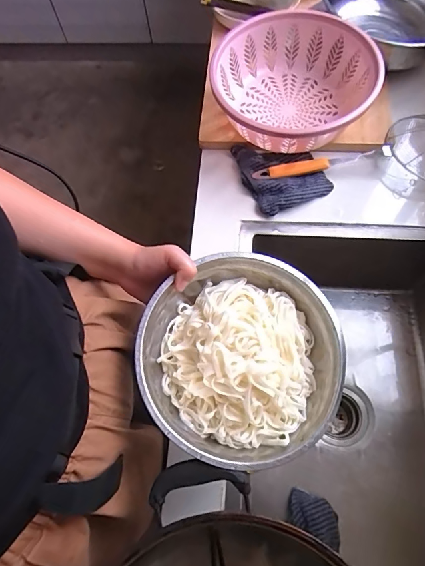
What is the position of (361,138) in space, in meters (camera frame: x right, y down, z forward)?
(0.286, -0.277, 0.738)

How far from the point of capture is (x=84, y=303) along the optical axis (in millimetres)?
422

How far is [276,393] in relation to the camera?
400 millimetres

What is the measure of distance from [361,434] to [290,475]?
0.151m

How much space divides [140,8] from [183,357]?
208.2cm

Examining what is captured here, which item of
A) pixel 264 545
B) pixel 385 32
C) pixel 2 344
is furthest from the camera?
pixel 385 32

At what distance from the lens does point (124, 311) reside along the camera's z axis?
46.7cm

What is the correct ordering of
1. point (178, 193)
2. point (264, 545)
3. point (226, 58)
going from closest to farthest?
point (264, 545)
point (226, 58)
point (178, 193)

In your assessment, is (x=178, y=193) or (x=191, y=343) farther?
(x=178, y=193)

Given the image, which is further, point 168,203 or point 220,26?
point 168,203

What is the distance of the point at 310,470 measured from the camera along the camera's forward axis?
711 millimetres

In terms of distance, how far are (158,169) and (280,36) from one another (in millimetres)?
1127

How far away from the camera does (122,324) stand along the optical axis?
470 mm

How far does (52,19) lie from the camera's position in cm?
200.8

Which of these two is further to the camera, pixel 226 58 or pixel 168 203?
pixel 168 203

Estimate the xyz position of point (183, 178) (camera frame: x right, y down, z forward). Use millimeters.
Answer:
(-136, -489, 1802)

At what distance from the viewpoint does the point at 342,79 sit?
0.772m

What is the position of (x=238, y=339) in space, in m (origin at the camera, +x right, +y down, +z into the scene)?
(0.028, 0.060, 0.407)

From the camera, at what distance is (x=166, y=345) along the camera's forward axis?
0.441 metres

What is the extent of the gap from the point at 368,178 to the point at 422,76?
0.279m

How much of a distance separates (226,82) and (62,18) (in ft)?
5.791

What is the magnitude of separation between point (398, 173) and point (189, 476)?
2.106 ft

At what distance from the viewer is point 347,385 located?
770 mm
